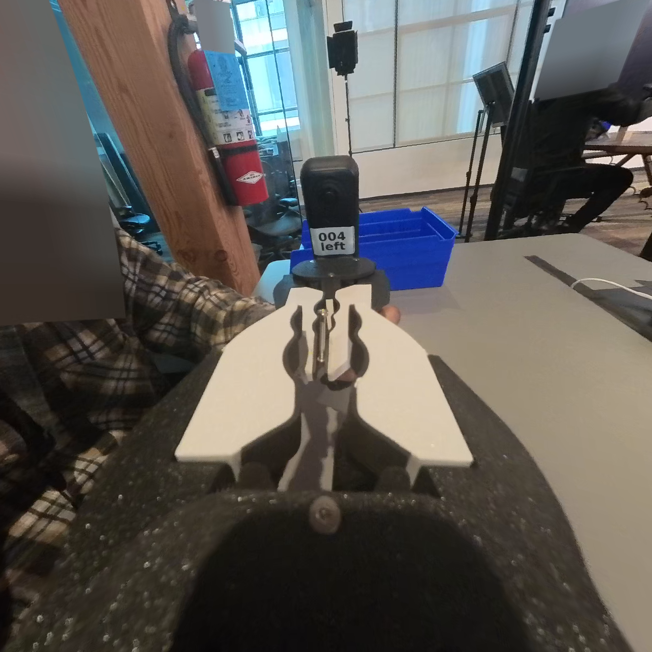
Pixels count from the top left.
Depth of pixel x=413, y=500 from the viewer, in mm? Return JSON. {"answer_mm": 51}
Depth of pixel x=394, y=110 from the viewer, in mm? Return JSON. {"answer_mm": 4193}
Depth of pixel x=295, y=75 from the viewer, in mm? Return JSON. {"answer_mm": 3707}
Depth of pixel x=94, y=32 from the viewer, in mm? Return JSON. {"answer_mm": 518}
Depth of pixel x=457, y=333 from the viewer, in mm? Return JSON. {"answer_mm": 398}
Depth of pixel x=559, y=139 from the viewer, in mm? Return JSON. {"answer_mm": 1699}
